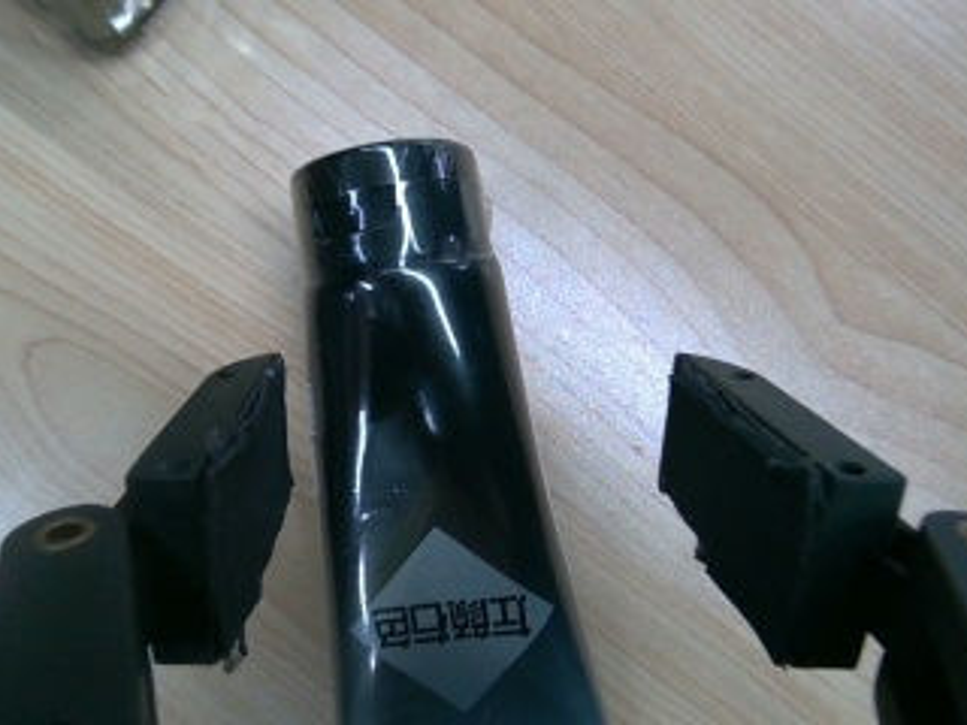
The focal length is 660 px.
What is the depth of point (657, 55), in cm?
15.8
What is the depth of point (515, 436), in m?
0.10
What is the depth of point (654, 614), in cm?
14.7
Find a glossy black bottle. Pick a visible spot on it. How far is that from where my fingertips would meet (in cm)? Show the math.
Where the fingertips would meet: at (470, 400), depth ≈ 11.2 cm
Glossy black bottle: at (457, 635), depth ≈ 10.2 cm
Ahead = object depth - fingertip depth = 10.2 - 11.2 = -1.0 cm
Right of the fingertips ≈ -0.3 cm
Down from the fingertips ≈ 3.6 cm
Total distance = sqrt(ahead^2 + right^2 + down^2) = sqrt((-1.0)^2 + (-0.3)^2 + 3.6^2) = 3.7 cm
